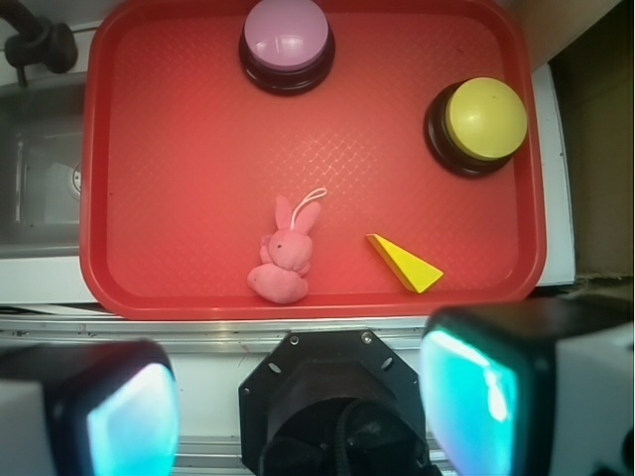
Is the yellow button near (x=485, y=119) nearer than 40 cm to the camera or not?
Yep
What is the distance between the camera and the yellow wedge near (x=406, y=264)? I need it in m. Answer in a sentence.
The estimated depth of the yellow wedge near (x=406, y=264) from the camera is 0.263 m.
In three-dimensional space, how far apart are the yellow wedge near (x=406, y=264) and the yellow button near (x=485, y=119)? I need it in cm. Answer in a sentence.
The Euclidean distance from the yellow wedge near (x=406, y=264) to the yellow button near (x=485, y=119) measures 13.9 cm.
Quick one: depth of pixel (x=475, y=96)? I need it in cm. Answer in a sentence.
In this image, the depth of pixel (x=475, y=96) is roughly 26.6 cm.
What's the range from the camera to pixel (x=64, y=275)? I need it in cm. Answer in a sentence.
Pixel (x=64, y=275) lies at roughly 28.3 cm from the camera.
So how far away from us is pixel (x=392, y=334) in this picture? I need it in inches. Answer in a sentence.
The estimated depth of pixel (x=392, y=334) from the camera is 11.1 in.
